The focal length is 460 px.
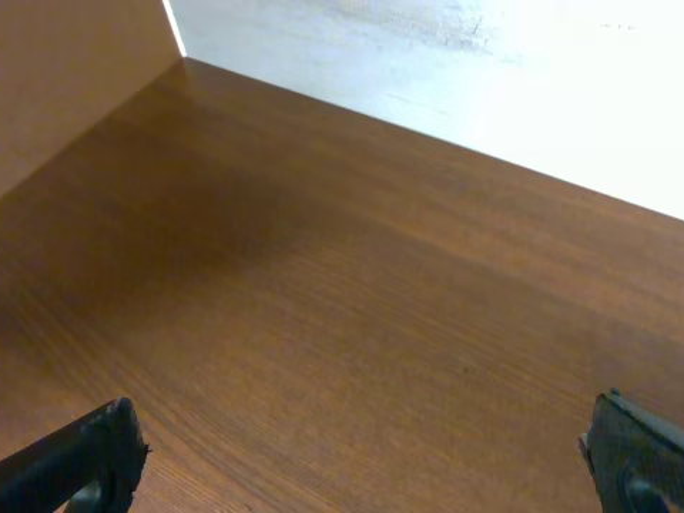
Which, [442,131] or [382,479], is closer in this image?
[382,479]

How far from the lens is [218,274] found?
458mm

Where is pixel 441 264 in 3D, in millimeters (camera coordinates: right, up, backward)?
(98, -8, -450)

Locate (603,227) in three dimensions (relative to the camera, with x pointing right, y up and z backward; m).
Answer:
(0.271, 0.030, -0.463)

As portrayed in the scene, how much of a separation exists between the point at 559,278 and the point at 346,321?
20.7cm

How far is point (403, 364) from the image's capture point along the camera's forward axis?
1.286 feet

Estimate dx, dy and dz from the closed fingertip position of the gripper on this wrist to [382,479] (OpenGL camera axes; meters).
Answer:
(0.026, -0.132, -0.246)

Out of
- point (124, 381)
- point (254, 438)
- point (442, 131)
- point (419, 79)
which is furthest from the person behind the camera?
point (442, 131)

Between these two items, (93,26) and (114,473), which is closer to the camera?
(114,473)

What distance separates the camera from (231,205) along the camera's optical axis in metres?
0.510

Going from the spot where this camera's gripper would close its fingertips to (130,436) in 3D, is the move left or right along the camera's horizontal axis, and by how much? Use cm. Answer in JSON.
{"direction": "left", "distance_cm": 4.6}

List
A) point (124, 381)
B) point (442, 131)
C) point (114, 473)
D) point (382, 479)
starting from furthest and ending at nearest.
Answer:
point (442, 131)
point (124, 381)
point (382, 479)
point (114, 473)

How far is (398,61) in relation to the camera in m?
0.509

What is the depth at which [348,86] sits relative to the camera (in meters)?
0.570

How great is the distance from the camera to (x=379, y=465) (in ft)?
1.136

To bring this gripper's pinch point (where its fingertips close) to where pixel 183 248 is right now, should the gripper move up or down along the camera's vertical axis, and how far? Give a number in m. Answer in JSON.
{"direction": "up", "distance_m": 0.042}

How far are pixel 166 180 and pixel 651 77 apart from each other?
499 millimetres

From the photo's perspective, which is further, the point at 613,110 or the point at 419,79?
the point at 419,79

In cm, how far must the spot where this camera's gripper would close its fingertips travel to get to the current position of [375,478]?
28.0

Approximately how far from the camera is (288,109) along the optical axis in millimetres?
604

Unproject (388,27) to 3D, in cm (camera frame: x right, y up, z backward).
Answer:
(5.0, 24.2, -48.6)

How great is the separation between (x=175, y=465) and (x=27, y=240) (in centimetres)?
30.2

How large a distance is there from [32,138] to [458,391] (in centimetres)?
53.8

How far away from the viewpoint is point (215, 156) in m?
0.558

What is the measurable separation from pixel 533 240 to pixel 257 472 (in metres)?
0.332

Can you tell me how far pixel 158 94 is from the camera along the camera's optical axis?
63.7 centimetres

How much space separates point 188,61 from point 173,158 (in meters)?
0.205
